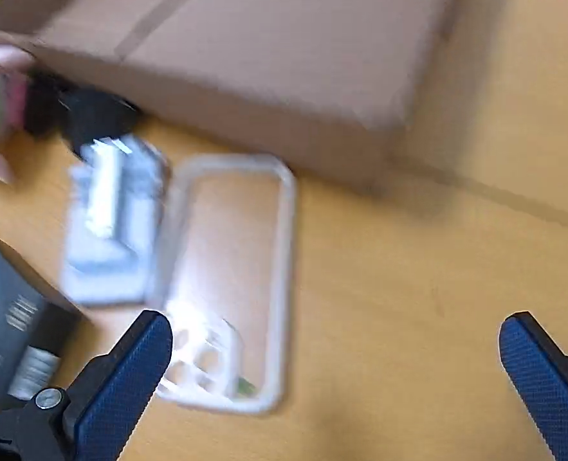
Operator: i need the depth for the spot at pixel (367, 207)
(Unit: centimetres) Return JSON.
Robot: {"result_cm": 25.3}
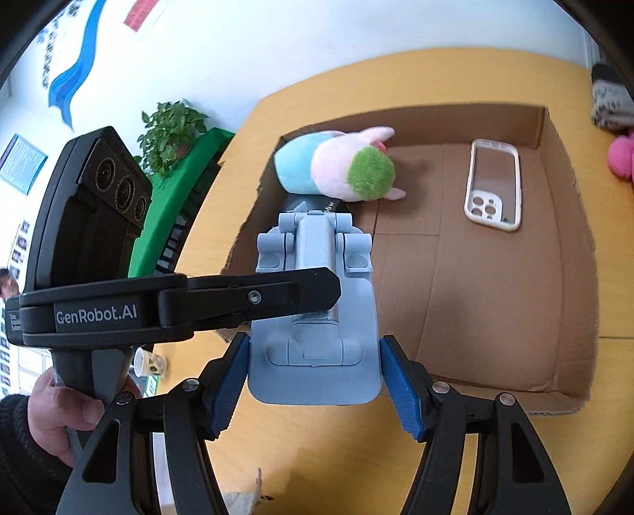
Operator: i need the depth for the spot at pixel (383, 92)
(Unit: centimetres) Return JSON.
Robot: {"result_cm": 44.8}
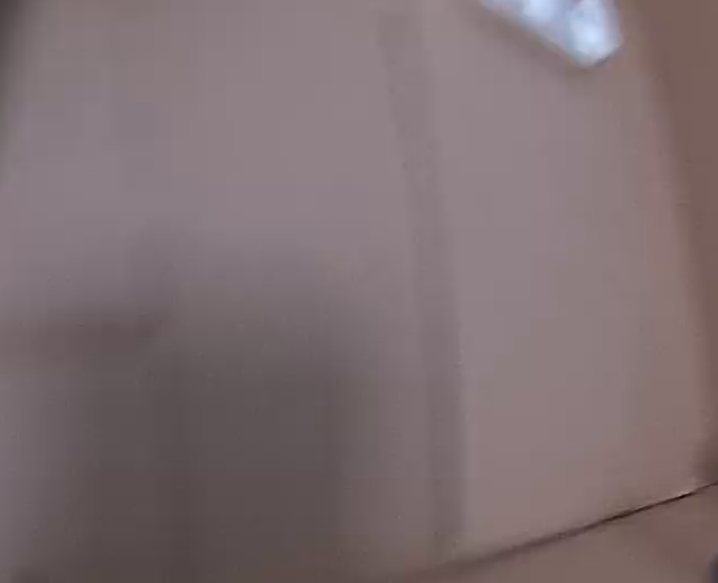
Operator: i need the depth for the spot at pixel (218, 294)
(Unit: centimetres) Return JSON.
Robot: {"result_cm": 15.1}
